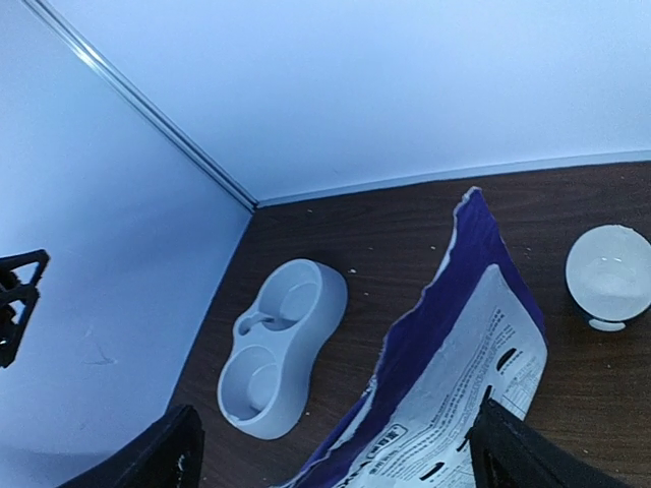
the small white bowl at pixel (608, 259) left or right of hand - right
the small white bowl at pixel (608, 259) offset from the fingertips along pointing direction - 8.1 in
